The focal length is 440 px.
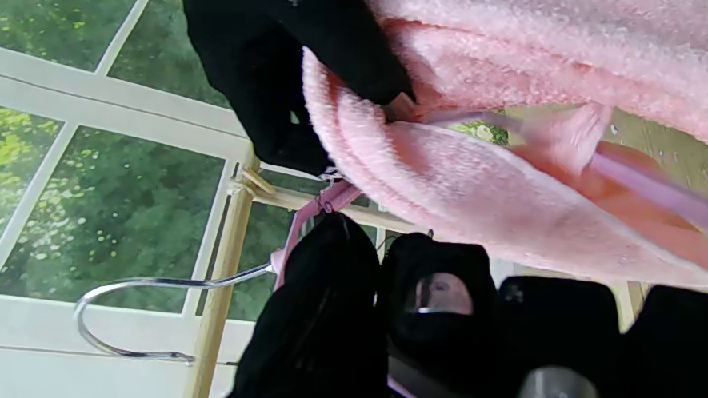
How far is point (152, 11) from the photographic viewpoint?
0.740 meters

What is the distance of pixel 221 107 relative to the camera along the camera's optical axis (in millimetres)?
686

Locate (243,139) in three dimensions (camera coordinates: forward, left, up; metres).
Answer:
(0.664, 0.156, 0.086)

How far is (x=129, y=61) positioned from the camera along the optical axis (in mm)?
683

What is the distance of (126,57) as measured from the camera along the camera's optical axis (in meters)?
0.684

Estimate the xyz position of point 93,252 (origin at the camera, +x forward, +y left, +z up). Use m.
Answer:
(0.526, 0.290, -0.062)

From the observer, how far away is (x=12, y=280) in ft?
1.588

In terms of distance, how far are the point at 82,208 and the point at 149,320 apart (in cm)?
15.7

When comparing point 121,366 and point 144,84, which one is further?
point 144,84

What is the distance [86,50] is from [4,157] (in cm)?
19.7

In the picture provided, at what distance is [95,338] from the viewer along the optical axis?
0.487 metres

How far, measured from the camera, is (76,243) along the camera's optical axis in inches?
20.71

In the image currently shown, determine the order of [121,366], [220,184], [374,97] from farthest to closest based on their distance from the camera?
1. [220,184]
2. [121,366]
3. [374,97]

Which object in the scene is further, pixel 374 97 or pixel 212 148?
pixel 212 148

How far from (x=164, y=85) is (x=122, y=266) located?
0.933 feet

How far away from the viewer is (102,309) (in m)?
0.499

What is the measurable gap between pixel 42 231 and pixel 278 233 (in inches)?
10.04

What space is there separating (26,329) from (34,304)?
2.5 cm

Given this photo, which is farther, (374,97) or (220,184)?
(220,184)

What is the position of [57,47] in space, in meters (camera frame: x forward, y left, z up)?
(0.660, 0.402, 0.206)

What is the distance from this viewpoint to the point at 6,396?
44.5 centimetres

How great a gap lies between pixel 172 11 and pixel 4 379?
56.2 cm

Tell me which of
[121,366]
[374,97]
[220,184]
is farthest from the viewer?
[220,184]
